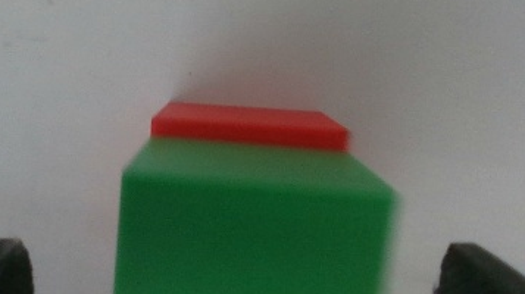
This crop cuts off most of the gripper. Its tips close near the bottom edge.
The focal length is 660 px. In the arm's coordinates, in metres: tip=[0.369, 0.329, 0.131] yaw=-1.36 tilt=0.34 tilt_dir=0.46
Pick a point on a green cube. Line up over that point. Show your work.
Green cube: pixel (249, 268)
Where the gripper would land: (239, 250)
Error right in the picture ≈ 0.002 m
Error up in the picture ≈ -0.004 m
Picture right, in the arm's axes = (cos(yaw), sin(yaw)) = (cos(-1.36), sin(-1.36)) = (0.209, -0.978)
Picture up, in the arm's axes = (-sin(yaw), cos(yaw)) = (0.978, 0.209)
Move = error right × picture right + error up × picture up = 0.002 × (0.209, -0.978) + (-0.004) × (0.978, 0.209) = (-0.003, -0.003) m
Target = tip + move = (0.369, 0.329) + (-0.003, -0.003) = (0.366, 0.326) m
Length of the move = √((-0.003)² + (-0.003)²) = 0.004 m
Lined up already (within 0.02 m)? 0.004 < 0.02, so yes
